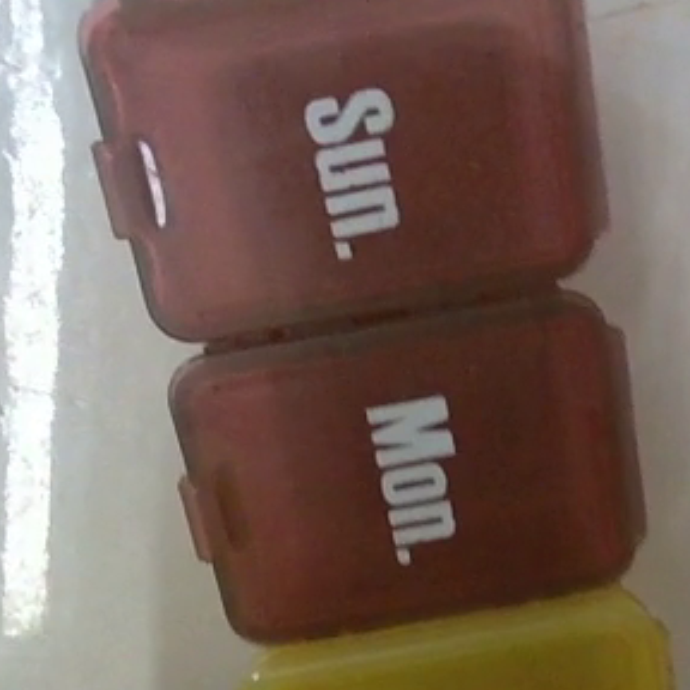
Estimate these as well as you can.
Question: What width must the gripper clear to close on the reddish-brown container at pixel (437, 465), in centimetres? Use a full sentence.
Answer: The real width of the reddish-brown container at pixel (437, 465) is roughly 3 cm.

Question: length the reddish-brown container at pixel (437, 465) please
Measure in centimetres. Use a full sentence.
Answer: The estimate for the length of the reddish-brown container at pixel (437, 465) is 4 cm.

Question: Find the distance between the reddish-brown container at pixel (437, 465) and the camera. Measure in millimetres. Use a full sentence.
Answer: The range from the camera to the reddish-brown container at pixel (437, 465) is 83 mm.

